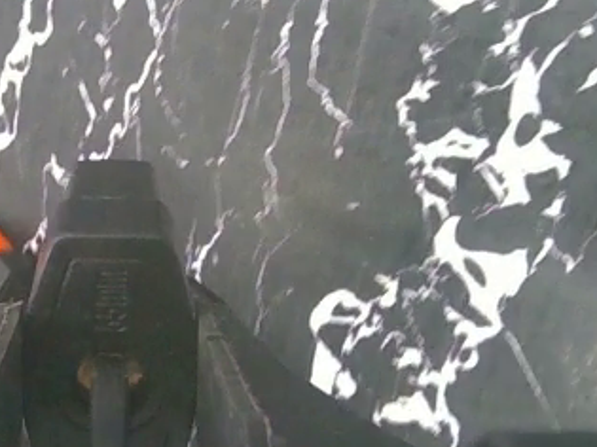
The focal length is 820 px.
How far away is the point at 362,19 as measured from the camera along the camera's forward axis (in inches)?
10.39

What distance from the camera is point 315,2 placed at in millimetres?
272

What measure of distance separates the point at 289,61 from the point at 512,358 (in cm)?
11.6

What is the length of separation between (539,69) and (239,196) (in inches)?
4.23

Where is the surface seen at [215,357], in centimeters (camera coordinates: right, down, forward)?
(-1.2, 1.9, 11.6)

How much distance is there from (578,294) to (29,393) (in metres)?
0.160

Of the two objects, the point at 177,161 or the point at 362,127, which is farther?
the point at 177,161

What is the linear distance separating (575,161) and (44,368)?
16.0cm

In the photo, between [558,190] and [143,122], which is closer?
[558,190]

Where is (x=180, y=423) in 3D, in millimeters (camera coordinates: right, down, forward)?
(-20, 34, 141)

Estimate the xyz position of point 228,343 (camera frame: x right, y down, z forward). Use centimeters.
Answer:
(-1.0, 1.7, 11.9)

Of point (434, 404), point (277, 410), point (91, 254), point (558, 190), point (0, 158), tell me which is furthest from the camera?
point (0, 158)

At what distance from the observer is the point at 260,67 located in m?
0.286

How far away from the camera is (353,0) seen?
0.266 meters

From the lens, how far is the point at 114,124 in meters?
0.326

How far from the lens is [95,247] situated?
0.127m

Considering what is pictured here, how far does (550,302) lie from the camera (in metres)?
0.244

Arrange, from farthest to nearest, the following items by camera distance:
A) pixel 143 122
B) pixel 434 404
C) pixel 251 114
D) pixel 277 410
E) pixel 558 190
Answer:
pixel 143 122
pixel 251 114
pixel 434 404
pixel 558 190
pixel 277 410

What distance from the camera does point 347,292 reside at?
0.278m

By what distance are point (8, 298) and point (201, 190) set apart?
0.111m

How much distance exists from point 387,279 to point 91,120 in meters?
0.142

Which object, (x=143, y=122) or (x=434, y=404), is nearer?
(x=434, y=404)

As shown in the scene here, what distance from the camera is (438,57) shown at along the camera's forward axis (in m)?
0.253
